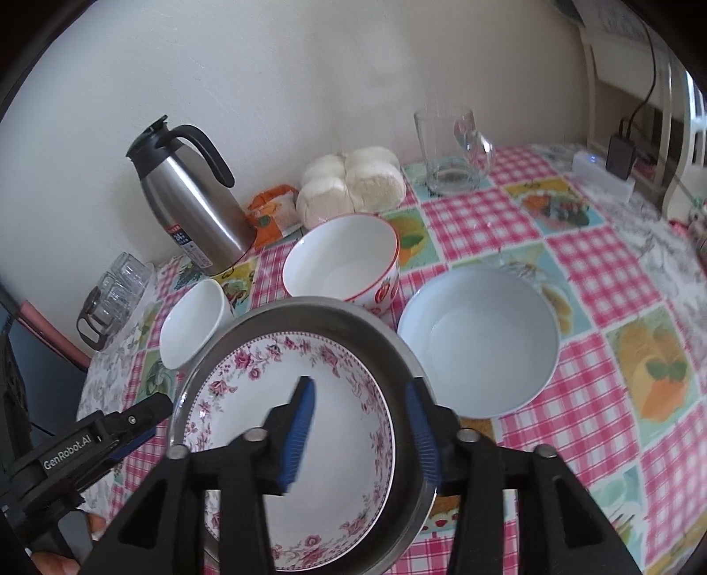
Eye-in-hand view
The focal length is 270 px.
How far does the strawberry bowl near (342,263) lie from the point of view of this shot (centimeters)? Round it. about 30 cm
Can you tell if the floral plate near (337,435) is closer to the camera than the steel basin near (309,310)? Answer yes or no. yes
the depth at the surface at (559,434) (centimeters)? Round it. about 15 cm
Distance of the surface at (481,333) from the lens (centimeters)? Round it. about 20 cm
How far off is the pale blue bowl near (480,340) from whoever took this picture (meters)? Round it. about 0.19 m
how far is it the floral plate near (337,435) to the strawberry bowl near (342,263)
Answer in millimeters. about 189 mm
